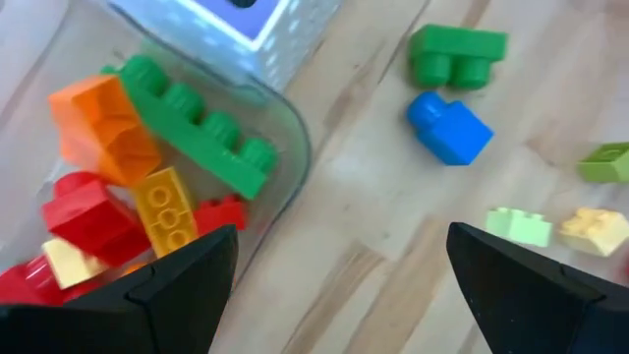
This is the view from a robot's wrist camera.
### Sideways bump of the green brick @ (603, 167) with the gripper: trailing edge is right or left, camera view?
left

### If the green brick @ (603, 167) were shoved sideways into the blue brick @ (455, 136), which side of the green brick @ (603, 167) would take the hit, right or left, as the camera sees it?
left

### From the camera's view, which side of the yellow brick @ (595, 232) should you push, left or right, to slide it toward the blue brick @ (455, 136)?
right

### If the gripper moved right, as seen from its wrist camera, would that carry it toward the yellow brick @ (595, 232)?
yes

